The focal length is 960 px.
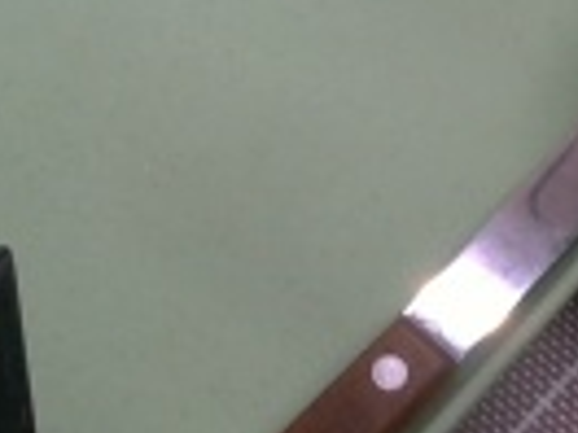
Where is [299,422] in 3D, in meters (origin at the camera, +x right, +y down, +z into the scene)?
(0.002, 0.034, 0.160)

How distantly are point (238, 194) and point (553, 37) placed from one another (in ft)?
0.237

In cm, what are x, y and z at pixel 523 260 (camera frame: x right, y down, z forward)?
(4.3, 0.8, 17.1)

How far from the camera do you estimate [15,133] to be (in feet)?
0.663

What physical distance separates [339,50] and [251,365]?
0.068m

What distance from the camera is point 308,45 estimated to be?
0.200m

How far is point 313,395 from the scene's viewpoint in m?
0.172

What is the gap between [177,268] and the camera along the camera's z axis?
18.6 centimetres

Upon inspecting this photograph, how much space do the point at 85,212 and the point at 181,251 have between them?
0.021 metres

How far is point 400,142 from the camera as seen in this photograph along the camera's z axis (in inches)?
7.43

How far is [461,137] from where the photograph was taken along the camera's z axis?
0.187 metres

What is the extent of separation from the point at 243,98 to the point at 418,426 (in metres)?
0.078

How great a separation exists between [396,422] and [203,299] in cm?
4.6

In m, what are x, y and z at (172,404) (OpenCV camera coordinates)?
(-0.020, 0.034, 0.176)

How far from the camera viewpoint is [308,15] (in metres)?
0.203

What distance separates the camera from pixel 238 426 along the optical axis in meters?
0.172

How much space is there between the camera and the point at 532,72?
0.624 feet
